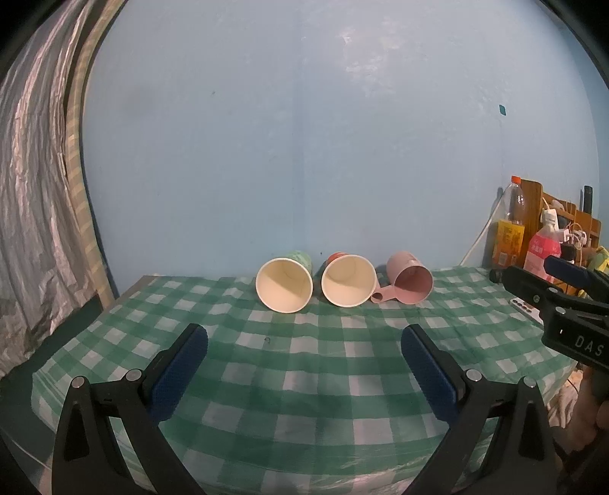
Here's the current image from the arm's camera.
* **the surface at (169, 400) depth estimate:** 2.4 in.
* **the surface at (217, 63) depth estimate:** 13.1 in.
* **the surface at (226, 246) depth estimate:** 18.2 in.
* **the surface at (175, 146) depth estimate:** 15.3 in.
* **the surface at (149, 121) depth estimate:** 14.2 in.
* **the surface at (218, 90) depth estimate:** 14.0 in.
